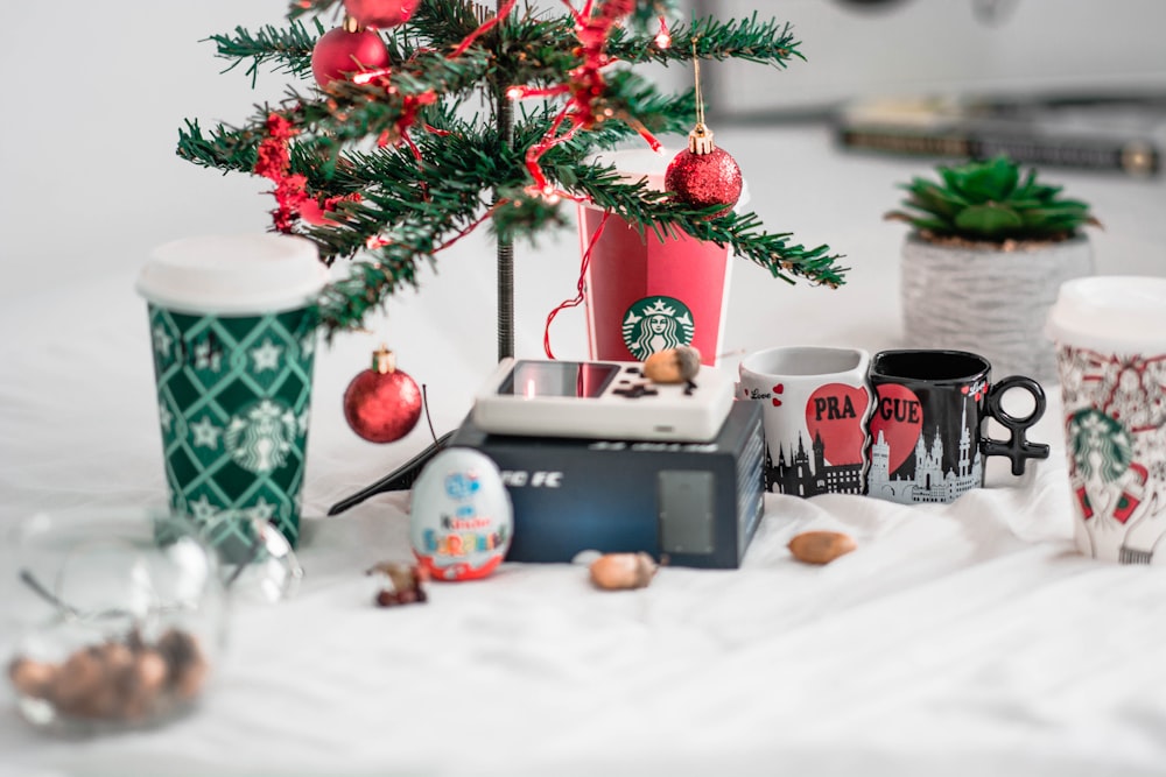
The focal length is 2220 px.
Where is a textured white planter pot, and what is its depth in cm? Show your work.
Location: (988, 299)
Endpoints: (904, 299), (1090, 274)
Size in pixels = √((1090 - 904)² + (299 - 274)²) = 188 px
Physical size ≈ 11.8 cm
Distance from the camera = focal length × physical size / size in pixels = 2220 × 11.8 / 188 = 139.3 cm
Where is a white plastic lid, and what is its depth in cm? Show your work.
Location: (233, 273)
Endpoints: (138, 277), (327, 270)
Size in pixels = √((327 - 138)² + (277 - 270)²) = 189 px
Physical size ≈ 8.9 cm
Distance from the camera = focal length × physical size / size in pixels = 2220 × 8.9 / 189 = 104.5 cm
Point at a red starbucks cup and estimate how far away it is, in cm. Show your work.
Location: (650, 277)
Endpoints: (615, 152), (671, 347)
Size in pixels = √((671 - 615)² + (347 - 152)²) = 203 px
Physical size ≈ 11.0 cm
Distance from the camera = focal length × physical size / size in pixels = 2220 × 11.0 / 203 = 120.3 cm
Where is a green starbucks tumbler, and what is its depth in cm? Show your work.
Location: (233, 379)
Endpoints: (231, 237), (238, 560)
Size in pixels = √((238 - 231)² + (560 - 237)²) = 323 px
Physical size ≈ 15.4 cm
Distance from the camera = focal length × physical size / size in pixels = 2220 × 15.4 / 323 = 105.8 cm
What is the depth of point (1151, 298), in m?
1.040
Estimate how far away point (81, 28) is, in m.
1.724
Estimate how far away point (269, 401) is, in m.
1.054
